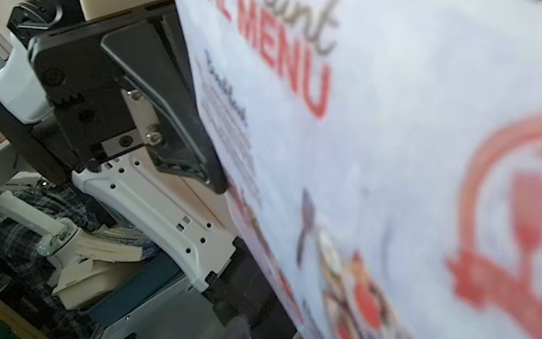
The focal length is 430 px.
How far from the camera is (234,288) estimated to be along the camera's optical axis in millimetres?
535

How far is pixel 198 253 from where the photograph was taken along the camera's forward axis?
540 millimetres

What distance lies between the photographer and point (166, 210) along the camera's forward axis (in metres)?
0.541

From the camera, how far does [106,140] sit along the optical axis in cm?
22.0

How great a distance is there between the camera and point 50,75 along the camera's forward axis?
19.5cm

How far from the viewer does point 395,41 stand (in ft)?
0.168

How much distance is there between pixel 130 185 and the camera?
53.6 centimetres

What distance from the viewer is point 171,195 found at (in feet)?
1.791

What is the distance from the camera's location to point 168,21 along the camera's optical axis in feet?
0.584

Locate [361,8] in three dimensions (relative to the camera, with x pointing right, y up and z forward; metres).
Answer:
(0.012, 0.020, 0.054)
